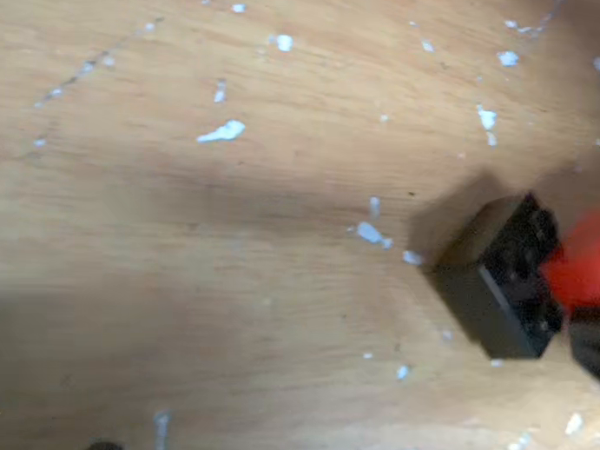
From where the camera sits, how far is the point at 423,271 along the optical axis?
0.173 meters

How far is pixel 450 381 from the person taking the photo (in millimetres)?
172

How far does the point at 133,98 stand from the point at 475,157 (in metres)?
0.104

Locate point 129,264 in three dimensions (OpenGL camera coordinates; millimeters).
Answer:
(-38, -7, -146)

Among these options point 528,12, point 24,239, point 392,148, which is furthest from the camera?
point 528,12

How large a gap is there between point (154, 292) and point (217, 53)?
6.0 cm

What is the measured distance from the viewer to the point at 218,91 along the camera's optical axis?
158 millimetres

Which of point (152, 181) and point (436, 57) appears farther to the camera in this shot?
point (436, 57)

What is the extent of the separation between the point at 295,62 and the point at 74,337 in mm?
84

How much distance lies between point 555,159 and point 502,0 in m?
0.058

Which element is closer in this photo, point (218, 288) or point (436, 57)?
point (218, 288)

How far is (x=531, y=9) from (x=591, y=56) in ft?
0.106

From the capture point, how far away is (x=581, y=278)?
14.9 cm

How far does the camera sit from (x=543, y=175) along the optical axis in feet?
0.635

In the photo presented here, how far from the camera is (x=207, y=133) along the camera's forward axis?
0.511 feet

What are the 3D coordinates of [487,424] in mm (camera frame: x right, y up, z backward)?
(56, -54, -174)

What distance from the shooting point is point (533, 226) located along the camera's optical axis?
0.529 feet

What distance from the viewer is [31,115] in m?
0.143

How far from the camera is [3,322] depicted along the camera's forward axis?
0.451ft

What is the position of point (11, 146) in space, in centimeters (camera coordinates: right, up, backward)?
(-6.2, 1.8, -14.1)

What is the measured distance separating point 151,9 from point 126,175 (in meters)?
0.042

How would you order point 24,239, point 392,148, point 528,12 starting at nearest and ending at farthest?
point 24,239 < point 392,148 < point 528,12
